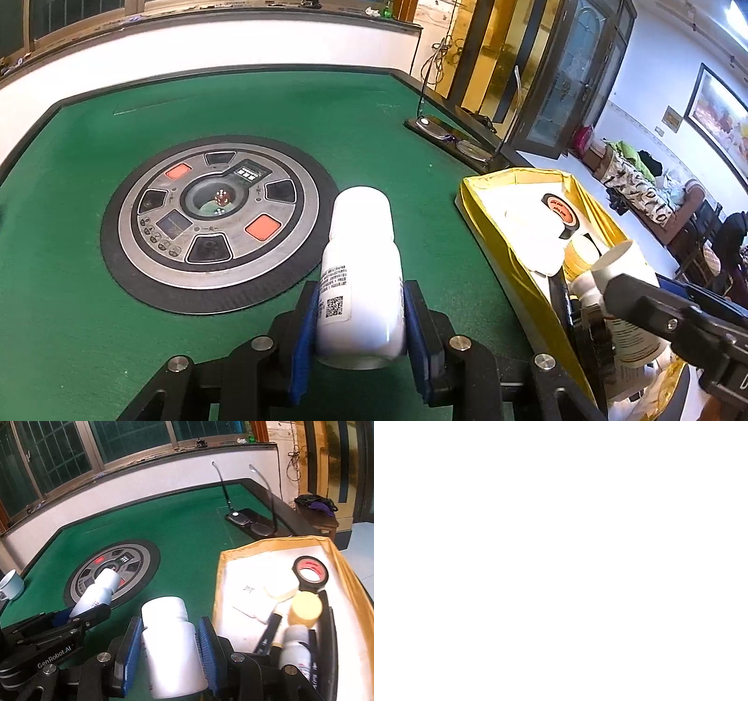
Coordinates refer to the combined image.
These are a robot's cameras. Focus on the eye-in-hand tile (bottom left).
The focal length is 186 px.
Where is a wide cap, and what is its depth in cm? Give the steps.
Pixel: (165, 612)
Opposite edges: (141, 615), (185, 607)
Span in pixels = √((185 - 141)² + (615 - 607)²) = 45 px
Physical span ≈ 3.0 cm
Distance = focal length × physical span / span in pixels = 186 × 3.0 / 45 = 12.4 cm
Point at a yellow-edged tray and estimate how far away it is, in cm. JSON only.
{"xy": [219, 589], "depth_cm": 22.5}
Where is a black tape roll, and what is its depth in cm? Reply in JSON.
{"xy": [311, 572], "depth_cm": 20.5}
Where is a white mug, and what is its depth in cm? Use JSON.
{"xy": [12, 584], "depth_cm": 39.5}
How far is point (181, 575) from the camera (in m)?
0.31
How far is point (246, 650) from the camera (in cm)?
18.3
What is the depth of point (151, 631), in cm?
10.8
